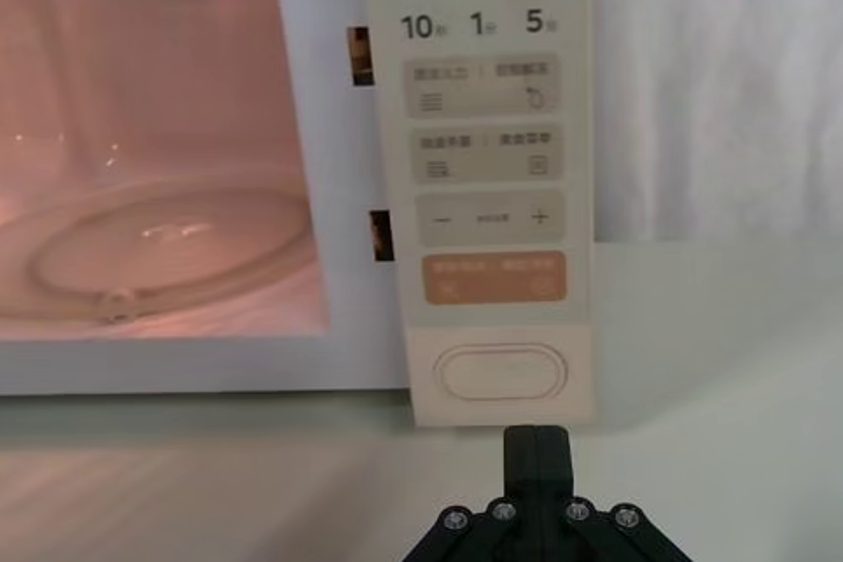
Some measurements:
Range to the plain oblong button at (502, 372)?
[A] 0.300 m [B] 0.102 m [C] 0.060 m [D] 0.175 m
[A] 0.300 m
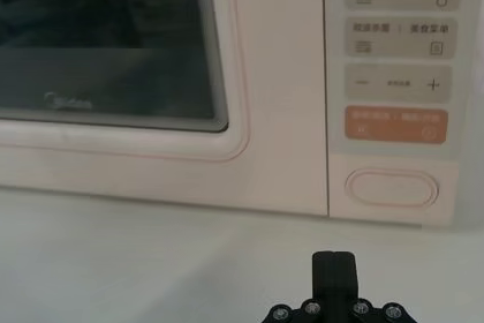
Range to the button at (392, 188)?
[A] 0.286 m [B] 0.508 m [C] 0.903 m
[A] 0.286 m
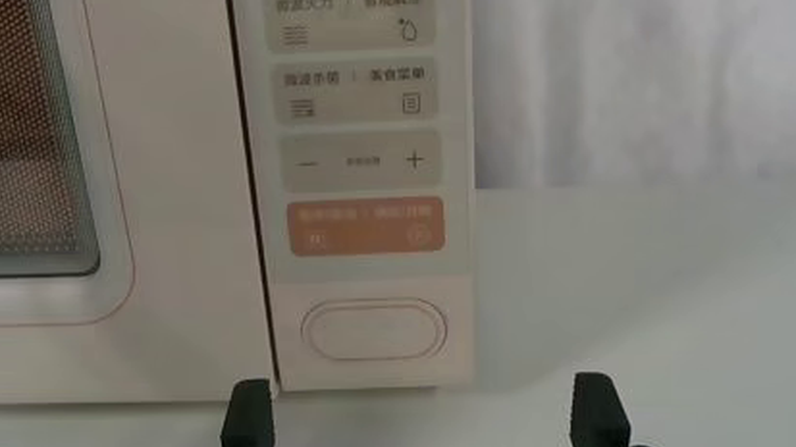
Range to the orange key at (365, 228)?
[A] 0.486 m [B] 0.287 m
[B] 0.287 m
